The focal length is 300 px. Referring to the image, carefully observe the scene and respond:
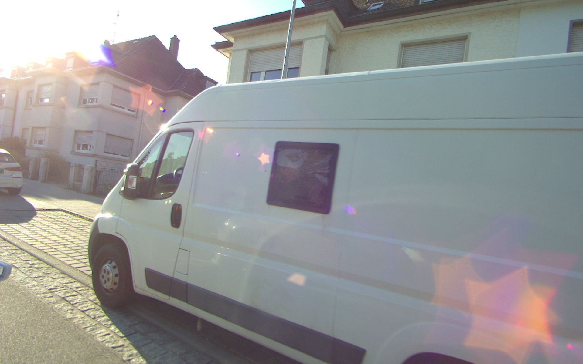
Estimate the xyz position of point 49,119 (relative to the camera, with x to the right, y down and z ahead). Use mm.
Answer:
(-16837, -4709, 20683)

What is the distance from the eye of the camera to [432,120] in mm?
1831

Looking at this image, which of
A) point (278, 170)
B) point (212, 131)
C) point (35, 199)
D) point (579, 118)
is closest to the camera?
point (579, 118)

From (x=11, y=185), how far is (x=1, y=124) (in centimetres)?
2316

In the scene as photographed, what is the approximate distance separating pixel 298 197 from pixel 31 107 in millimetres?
31805

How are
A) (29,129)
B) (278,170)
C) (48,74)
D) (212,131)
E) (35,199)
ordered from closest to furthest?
1. (278,170)
2. (212,131)
3. (35,199)
4. (48,74)
5. (29,129)

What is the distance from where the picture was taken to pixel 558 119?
1.54 m

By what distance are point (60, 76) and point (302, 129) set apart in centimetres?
2553

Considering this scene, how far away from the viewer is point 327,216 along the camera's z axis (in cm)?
207

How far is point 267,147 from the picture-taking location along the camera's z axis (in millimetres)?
2399

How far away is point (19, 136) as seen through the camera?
2495 cm

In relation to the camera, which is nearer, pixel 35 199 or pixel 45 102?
pixel 35 199

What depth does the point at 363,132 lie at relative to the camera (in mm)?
2055

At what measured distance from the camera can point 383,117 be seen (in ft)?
6.51

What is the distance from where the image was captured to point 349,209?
79.7 inches

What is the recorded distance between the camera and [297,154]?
2.29m

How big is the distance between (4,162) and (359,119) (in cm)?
1178

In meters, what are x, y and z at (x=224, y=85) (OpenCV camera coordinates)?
(-0.62, -0.93, 2.75)

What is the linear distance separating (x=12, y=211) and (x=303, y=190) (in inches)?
351

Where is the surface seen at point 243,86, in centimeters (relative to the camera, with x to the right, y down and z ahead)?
(-43, -88, 265)

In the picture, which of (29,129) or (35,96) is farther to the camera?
(29,129)

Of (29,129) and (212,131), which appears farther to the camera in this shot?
(29,129)

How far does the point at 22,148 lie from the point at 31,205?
20.3 m
